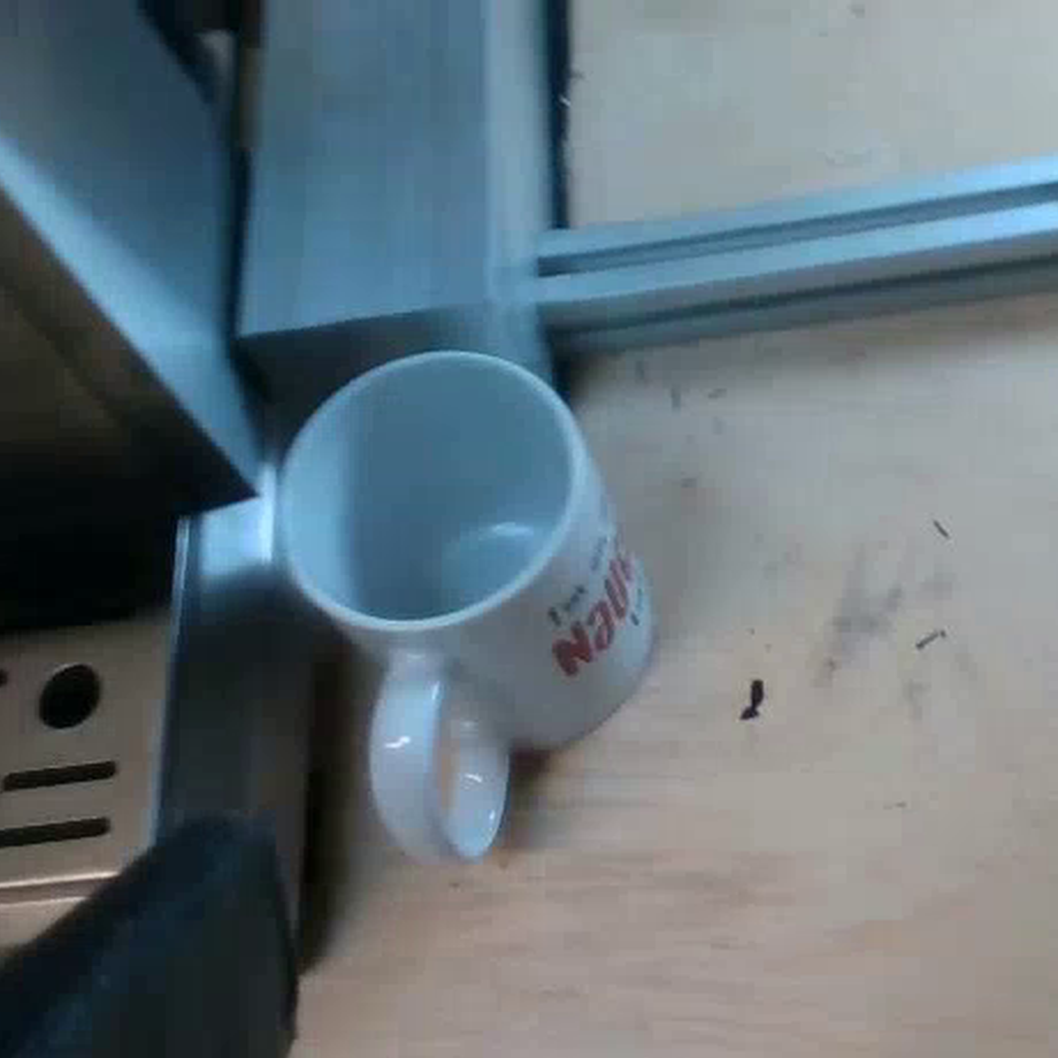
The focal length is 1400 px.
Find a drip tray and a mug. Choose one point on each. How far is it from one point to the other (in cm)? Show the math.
Drip tray: pixel (24, 737), depth: about 39.3 cm
Mug: pixel (461, 541), depth: about 42.9 cm
Difference in the image plane: about 12.8 cm
Depth difference = 42.9 - 39.3 = 3.6 cm
Total distance = sqrt(difference in the image plane^2 + depth difference^2) = sqrt(12.8^2 + 3.6^2) = 13.3 cm
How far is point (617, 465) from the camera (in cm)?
46.7
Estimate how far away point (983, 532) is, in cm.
43.4
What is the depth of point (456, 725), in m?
0.38
